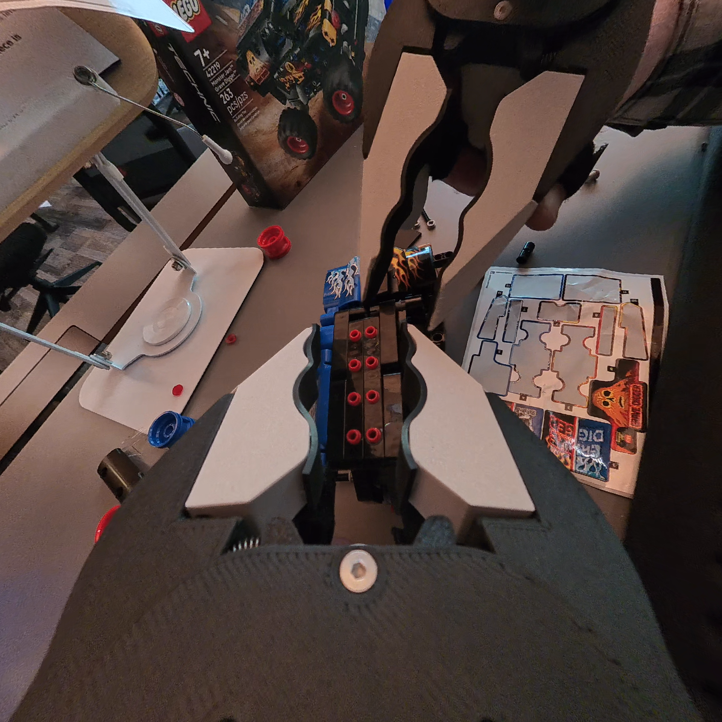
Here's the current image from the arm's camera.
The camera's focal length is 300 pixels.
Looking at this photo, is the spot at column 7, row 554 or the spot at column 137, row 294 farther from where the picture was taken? the spot at column 137, row 294
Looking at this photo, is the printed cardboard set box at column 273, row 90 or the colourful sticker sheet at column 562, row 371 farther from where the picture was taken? the printed cardboard set box
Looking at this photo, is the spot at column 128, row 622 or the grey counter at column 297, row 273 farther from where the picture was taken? the grey counter at column 297, row 273
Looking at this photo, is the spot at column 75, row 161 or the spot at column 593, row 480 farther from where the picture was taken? the spot at column 75, row 161
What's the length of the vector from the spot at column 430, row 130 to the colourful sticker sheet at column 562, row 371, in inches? 6.1 in
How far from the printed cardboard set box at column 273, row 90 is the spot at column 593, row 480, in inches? 17.0 in
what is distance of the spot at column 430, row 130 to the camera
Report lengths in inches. 4.9 in
